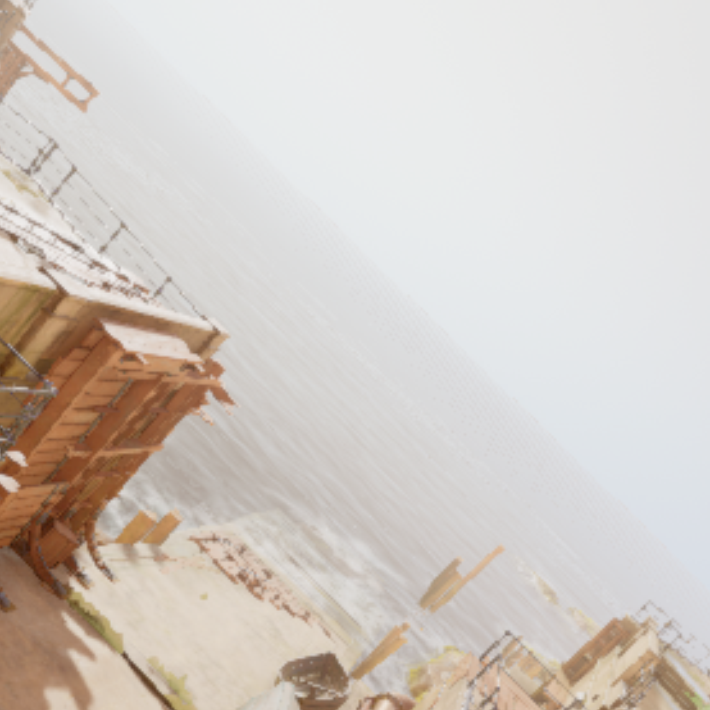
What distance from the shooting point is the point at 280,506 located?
40.4 m

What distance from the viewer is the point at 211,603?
21.1 m

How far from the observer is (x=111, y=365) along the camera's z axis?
12.5 meters

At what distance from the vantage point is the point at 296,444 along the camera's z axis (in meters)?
52.6

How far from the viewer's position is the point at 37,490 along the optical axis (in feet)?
45.9

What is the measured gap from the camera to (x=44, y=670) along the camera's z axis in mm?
12257

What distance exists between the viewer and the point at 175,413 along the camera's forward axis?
1680 cm

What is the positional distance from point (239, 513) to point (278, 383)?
28.8 metres

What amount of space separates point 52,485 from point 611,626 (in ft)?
75.3

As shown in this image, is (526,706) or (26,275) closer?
(26,275)

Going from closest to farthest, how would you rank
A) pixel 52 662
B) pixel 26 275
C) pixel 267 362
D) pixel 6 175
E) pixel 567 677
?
pixel 26 275 < pixel 52 662 < pixel 6 175 < pixel 567 677 < pixel 267 362

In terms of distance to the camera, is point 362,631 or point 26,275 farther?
point 362,631

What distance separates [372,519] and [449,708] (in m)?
37.2

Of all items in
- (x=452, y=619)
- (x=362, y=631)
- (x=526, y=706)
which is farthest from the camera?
(x=452, y=619)

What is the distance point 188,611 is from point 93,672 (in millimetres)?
6248

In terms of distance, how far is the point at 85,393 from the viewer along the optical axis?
13549 mm

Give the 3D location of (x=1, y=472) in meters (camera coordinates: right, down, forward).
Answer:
(-3.92, 1.40, 9.30)

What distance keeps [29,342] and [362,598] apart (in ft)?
88.0

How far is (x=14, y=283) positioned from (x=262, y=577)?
18.4m

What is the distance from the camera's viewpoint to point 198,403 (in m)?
17.5

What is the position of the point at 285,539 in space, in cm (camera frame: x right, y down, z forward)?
(-295, 811, 3445)

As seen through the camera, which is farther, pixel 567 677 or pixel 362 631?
pixel 362 631

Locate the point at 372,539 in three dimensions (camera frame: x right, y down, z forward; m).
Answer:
(1.08, 11.25, 47.62)
